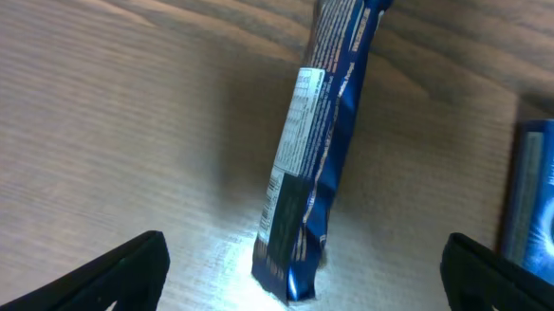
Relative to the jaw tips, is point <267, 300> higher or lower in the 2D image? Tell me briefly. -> In the 2D image, point <267, 300> appears lower than the jaw tips.
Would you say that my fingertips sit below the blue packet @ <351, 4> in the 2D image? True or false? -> True.
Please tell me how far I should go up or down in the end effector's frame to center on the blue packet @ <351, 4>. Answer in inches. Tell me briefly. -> A correction of 2.6in up.
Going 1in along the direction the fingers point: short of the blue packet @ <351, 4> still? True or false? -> True.
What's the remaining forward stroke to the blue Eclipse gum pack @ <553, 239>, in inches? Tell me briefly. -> Looks like 0.8in.
